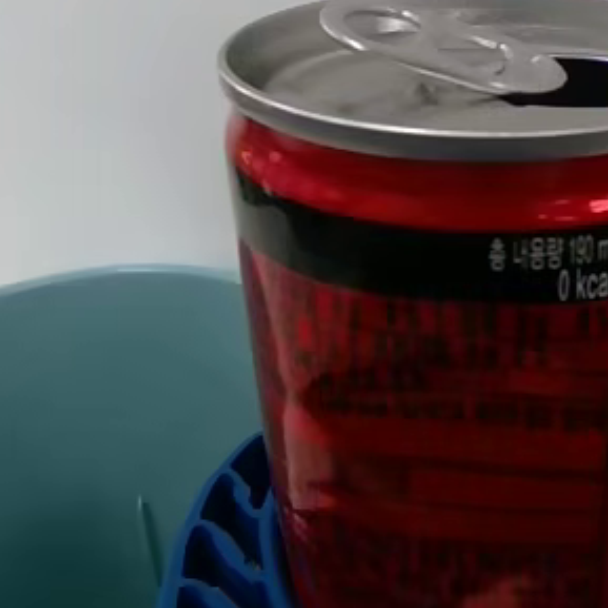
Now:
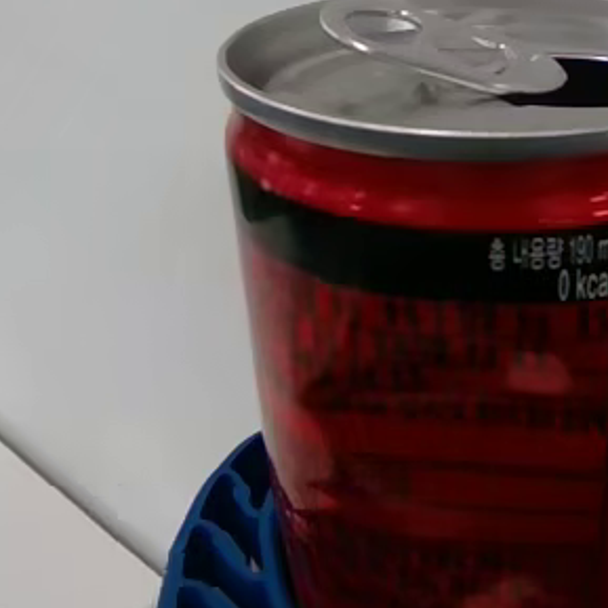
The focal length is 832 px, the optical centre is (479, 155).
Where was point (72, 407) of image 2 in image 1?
out of view
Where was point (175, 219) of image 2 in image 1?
out of view
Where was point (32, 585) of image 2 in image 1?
out of view
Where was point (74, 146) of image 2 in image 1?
out of view
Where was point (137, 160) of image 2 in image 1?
out of view
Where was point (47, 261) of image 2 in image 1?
out of view
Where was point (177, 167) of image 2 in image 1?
out of view
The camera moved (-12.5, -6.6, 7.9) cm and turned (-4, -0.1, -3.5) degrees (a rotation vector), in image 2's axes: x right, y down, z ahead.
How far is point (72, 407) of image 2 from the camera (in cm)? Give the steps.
Match in image 1: out of view, so can't triangulate
Depth ≈ 41.0 cm
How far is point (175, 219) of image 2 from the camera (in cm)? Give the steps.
Match in image 1: out of view, so can't triangulate
Depth ≈ 30.3 cm
